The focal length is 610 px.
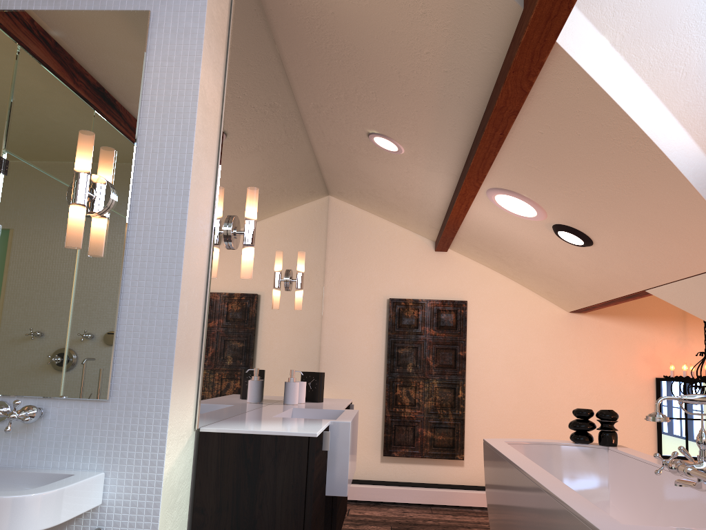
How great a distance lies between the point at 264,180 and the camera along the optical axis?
2680 mm

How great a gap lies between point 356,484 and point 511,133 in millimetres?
3212

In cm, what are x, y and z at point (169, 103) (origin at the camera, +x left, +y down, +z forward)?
(54, -55, 181)

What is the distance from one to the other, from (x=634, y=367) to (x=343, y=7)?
3918 mm

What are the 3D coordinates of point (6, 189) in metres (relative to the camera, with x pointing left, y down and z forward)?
(1.00, -0.29, 1.77)

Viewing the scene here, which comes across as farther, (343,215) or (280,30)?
(343,215)

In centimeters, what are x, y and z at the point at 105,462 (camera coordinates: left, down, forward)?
(67, 47, 166)

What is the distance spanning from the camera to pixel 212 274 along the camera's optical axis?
196 cm

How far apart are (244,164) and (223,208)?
0.33m

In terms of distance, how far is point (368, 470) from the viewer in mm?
4996

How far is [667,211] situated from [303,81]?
1829 mm

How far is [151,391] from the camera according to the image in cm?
167

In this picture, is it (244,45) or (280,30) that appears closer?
(244,45)

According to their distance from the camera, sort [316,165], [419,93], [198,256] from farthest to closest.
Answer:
[316,165] > [419,93] > [198,256]

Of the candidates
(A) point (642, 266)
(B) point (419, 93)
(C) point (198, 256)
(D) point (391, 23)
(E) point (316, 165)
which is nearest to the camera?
(C) point (198, 256)

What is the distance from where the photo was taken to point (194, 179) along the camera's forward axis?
1789mm

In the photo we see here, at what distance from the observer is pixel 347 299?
204 inches

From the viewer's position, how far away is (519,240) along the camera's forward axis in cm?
399

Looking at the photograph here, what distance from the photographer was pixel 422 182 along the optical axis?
150 inches

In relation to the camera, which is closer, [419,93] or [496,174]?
[419,93]

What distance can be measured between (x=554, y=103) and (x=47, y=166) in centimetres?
171

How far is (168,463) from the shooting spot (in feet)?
5.52

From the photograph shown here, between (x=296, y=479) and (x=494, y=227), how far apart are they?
8.47 ft
